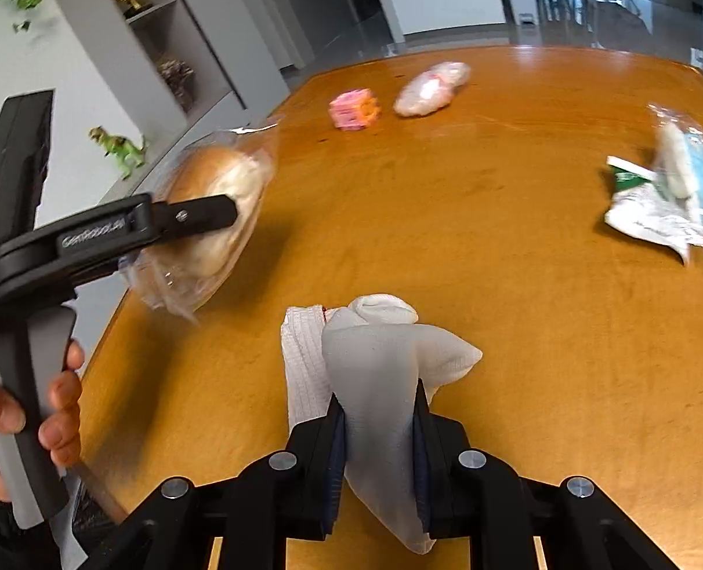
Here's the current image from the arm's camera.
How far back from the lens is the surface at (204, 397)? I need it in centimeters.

The depth is 24.8 centimeters.

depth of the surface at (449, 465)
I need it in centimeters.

Looks like 7.5 centimeters.

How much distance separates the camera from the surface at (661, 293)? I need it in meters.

0.165 meters.

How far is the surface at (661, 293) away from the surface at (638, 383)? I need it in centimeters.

They're about 6.8 centimeters apart.

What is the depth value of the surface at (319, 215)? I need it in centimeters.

Somewhere near 32.7 centimeters.

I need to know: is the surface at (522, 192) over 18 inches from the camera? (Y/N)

N

